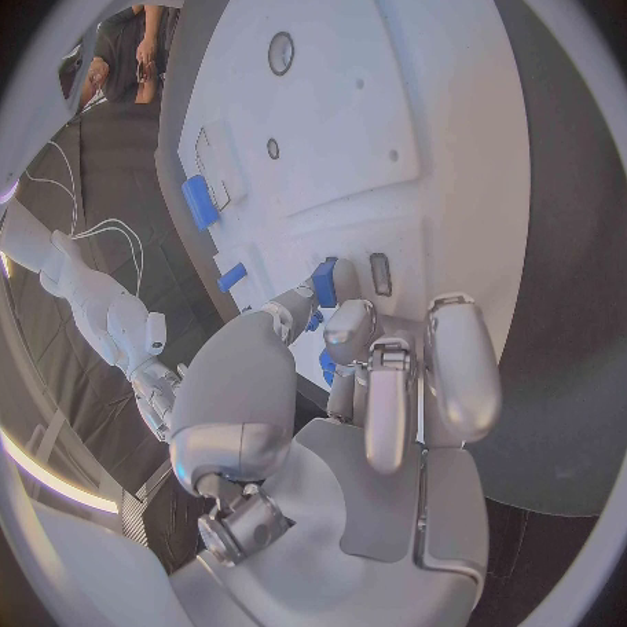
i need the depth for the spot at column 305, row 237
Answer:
14.0 centimeters.
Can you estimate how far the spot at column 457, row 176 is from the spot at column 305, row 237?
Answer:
10.6 centimeters.
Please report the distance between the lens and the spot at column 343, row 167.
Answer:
8.7 centimeters.
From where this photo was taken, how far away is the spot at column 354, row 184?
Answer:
8.9 centimeters.
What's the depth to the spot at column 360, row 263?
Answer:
11.4 centimeters.
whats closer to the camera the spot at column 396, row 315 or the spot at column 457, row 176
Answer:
The spot at column 457, row 176.
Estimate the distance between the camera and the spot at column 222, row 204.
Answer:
16.9 centimeters.
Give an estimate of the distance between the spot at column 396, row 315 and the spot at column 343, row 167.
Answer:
8.0 centimeters.
